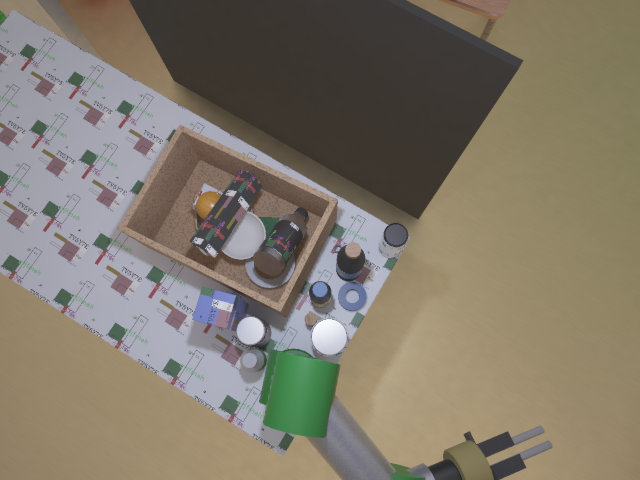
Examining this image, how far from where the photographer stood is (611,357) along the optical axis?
207.0cm

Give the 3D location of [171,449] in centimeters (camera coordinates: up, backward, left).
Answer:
(-79.1, -201.9, 56.0)

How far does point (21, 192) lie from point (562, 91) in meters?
2.11

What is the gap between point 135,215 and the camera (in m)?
1.12

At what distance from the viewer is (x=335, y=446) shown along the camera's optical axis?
75.6 centimetres

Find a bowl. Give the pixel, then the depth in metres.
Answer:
(245, 237), 1.203 metres

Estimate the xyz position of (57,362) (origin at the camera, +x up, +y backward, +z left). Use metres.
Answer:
(-0.479, -2.093, 1.027)

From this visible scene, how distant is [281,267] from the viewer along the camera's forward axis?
1.09 metres

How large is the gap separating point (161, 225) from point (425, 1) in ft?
5.78

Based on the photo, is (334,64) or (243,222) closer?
(243,222)

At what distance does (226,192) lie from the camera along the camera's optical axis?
111.8 centimetres

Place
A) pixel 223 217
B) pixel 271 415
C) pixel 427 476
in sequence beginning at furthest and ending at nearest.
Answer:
pixel 223 217 → pixel 427 476 → pixel 271 415

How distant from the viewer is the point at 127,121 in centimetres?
134.0

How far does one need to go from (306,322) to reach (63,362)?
1.37m

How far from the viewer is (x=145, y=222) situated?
3.889 ft

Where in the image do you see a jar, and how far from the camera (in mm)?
[329,337], 1127 mm

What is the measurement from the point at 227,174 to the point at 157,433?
47.96 inches

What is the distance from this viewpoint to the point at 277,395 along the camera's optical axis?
73.5 centimetres

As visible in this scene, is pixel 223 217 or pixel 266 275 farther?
pixel 266 275
